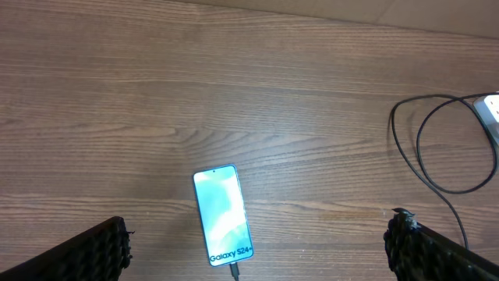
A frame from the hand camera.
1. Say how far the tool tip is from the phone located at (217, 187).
Approximately 34.6 centimeters
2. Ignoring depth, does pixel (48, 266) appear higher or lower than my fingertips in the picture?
Lower
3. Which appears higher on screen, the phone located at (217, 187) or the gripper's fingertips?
The phone located at (217, 187)
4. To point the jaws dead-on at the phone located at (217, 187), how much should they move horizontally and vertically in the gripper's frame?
Left 5.7 centimeters; down 19.0 centimeters
